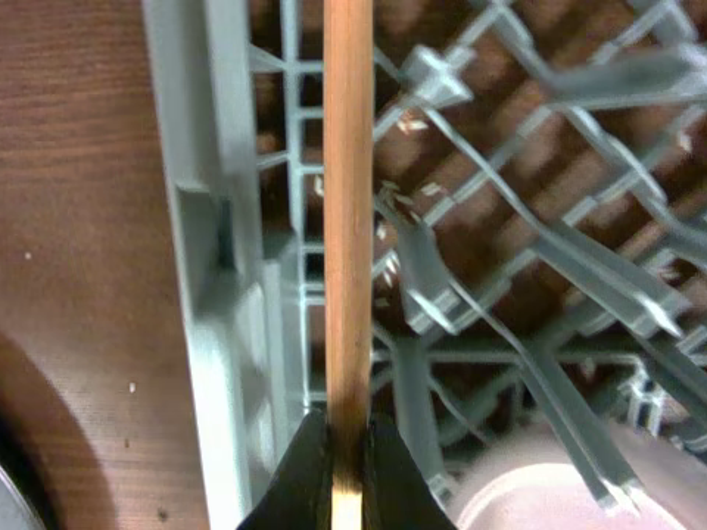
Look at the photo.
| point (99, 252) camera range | 0.223 meters. |
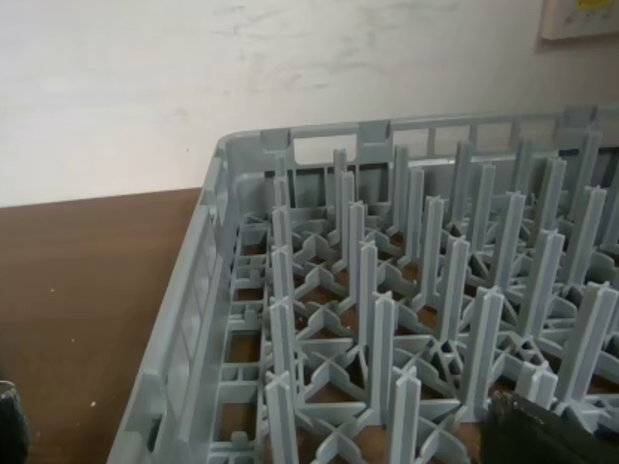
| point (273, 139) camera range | 0.475 meters. |
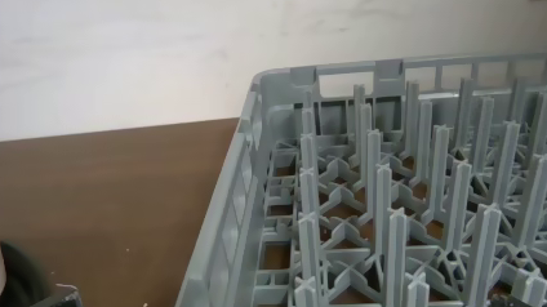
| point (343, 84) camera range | 0.503 meters. |
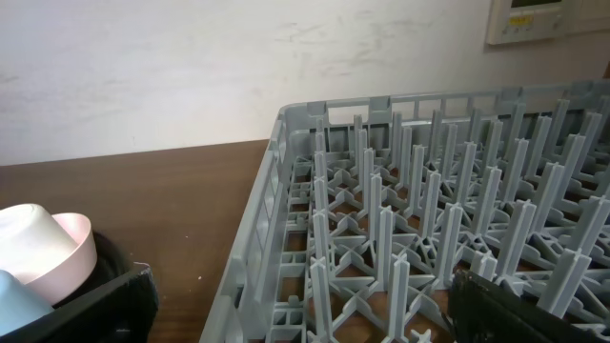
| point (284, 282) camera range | 0.297 meters. |
